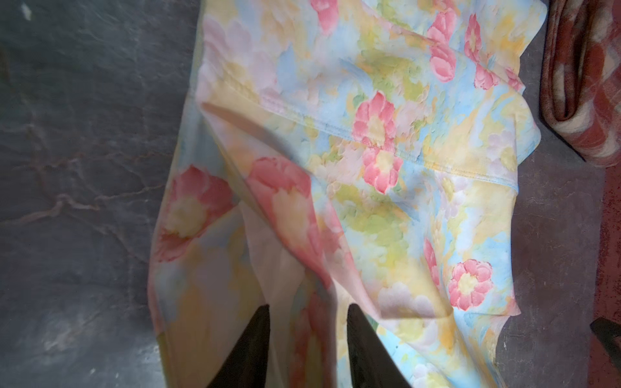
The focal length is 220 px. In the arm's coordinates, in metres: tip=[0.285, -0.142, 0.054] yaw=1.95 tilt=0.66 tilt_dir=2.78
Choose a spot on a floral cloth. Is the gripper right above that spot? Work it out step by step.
Floral cloth: at (359, 134)
Spot straight below the gripper: (270, 280)
Gap right in the image ~ 0.054 m
Gap up in the image ~ 0.088 m
Image right, in the arm's axes = (cos(yaw), sin(yaw)) = (cos(1.95), sin(1.95)) = (-0.370, 0.929)
Image up, in the arm's axes = (-sin(yaw), cos(yaw)) = (-0.929, -0.370)
Move = gap right * image right + gap up * image up = 0.054 * (-0.370, 0.929) + 0.088 * (-0.929, -0.370) = (-0.102, 0.018) m
Target = tip + move = (0.285, -0.142) + (-0.102, 0.018) = (0.183, -0.124) m
Distance to move = sqrt((-0.102)**2 + 0.018**2) = 0.104 m
Lined up (within 0.02 m)? 0.104 >= 0.02, so no
